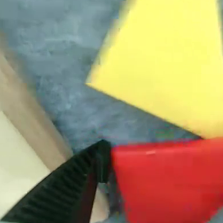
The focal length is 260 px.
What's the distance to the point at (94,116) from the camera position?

0.11 m.

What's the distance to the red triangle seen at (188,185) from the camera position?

0.11 m.

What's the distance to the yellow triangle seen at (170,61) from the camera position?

0.09 m.

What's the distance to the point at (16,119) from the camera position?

0.10 m.

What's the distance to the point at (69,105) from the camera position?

0.11 m.

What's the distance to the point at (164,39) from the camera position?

0.09 m.

